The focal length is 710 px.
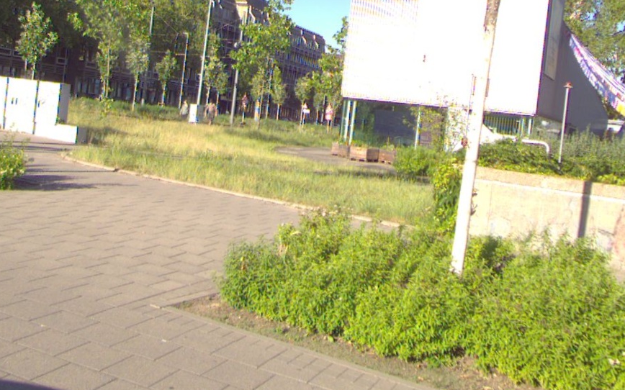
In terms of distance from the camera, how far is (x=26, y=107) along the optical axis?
61.8ft

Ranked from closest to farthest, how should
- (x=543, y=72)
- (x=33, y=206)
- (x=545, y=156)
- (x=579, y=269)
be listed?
(x=579, y=269), (x=33, y=206), (x=545, y=156), (x=543, y=72)

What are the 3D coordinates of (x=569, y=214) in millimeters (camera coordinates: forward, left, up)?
(8647, -3023, -208)

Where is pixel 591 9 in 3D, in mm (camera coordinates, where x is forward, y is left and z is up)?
(78855, -30790, 19847)

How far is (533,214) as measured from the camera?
28.9 ft

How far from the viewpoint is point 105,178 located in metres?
10.7

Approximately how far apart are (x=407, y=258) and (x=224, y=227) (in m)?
2.58

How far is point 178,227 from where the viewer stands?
766 centimetres

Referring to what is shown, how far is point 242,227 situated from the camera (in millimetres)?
8052

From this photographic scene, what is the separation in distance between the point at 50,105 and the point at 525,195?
1375 cm

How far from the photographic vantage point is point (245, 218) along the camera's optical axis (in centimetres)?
872

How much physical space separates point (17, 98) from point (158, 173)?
9.33m

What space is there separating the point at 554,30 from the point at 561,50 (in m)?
3.53

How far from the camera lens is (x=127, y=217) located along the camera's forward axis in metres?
7.75

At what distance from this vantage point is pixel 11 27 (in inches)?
2731

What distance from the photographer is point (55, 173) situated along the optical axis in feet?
34.9

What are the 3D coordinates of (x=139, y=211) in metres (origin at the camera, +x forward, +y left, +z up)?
(8.23, 2.02, -0.18)

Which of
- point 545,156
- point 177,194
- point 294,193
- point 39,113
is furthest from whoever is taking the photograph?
point 39,113

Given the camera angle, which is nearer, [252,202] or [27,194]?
[27,194]

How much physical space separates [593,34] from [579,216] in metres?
71.5

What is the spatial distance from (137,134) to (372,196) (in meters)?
12.1

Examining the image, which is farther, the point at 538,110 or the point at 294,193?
the point at 538,110
